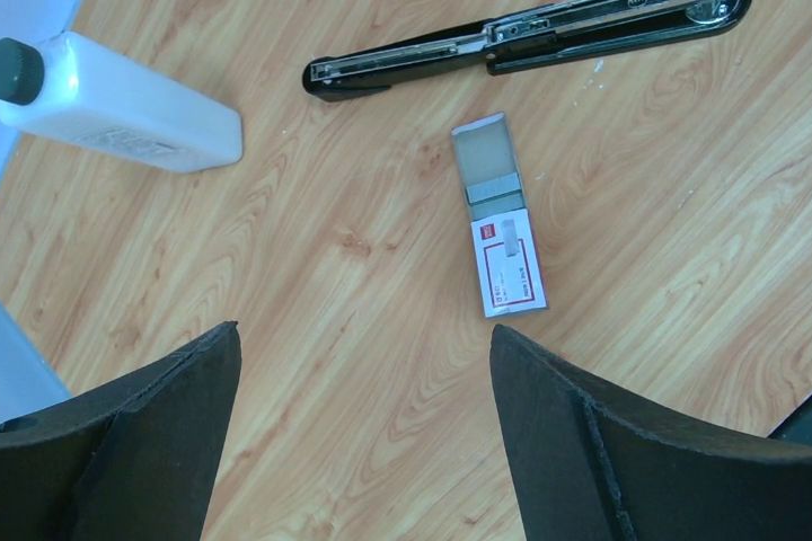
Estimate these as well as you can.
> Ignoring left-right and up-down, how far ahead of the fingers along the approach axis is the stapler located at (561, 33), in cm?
23.1
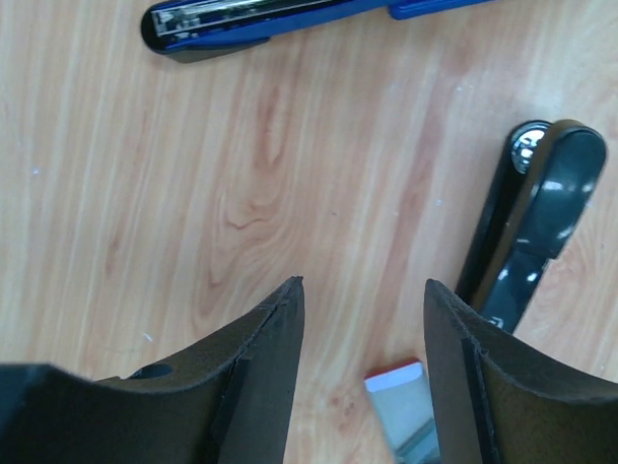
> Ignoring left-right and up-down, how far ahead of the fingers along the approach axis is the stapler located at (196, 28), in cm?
15.3
